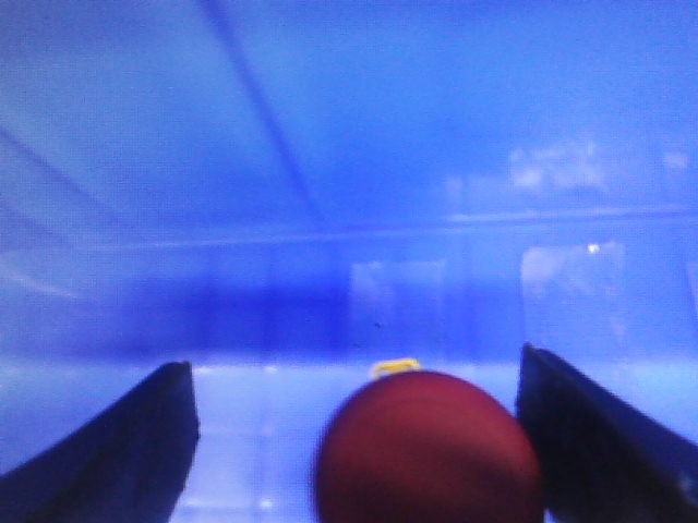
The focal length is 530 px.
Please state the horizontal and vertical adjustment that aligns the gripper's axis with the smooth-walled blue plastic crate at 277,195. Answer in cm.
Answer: 2.1 cm left, then 3.4 cm up
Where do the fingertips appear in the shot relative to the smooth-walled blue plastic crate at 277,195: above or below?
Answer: below
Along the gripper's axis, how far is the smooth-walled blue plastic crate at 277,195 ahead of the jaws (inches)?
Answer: 1.7 in
